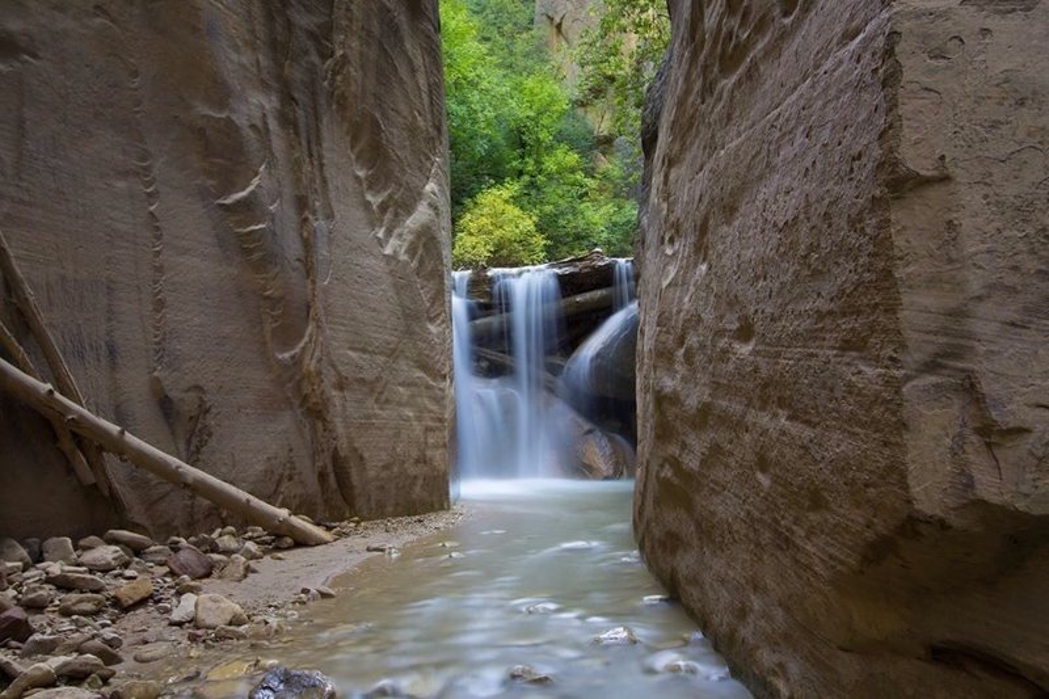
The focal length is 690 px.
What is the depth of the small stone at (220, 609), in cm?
273.8
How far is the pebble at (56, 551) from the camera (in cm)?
310.4
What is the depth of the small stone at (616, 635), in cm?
257.4
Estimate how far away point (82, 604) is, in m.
2.686
